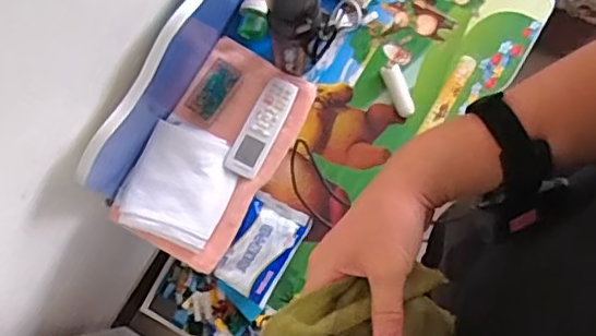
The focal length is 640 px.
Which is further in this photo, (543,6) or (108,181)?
(543,6)

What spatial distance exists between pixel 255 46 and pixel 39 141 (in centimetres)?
38.2

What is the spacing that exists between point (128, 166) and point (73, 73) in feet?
0.715

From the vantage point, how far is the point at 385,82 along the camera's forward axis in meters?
1.003

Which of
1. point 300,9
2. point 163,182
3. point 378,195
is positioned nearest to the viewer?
point 378,195

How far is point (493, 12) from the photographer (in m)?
1.021

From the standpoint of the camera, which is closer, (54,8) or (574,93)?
(574,93)

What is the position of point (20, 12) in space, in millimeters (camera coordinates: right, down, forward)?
(-299, -167, 686)

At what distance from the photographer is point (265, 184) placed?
95.9 cm

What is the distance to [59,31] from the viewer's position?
714mm

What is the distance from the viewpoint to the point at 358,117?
0.994m

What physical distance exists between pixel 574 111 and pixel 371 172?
0.530m

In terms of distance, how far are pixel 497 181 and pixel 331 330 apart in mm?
161

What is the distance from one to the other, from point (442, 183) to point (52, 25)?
48.5cm

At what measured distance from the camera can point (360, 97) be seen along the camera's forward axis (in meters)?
1.012

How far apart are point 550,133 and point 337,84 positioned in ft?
1.856

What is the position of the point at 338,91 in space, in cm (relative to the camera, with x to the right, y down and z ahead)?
(6.4, -12.1, 99.9)

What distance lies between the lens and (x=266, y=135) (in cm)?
95.1

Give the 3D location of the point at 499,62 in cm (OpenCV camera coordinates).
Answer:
(31.7, -16.6, 100.4)

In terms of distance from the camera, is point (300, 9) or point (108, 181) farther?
point (108, 181)

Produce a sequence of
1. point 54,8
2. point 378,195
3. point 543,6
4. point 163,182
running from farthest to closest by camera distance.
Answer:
point 543,6 > point 163,182 > point 54,8 > point 378,195

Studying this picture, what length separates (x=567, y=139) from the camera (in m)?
0.458

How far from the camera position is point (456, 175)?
0.453 meters
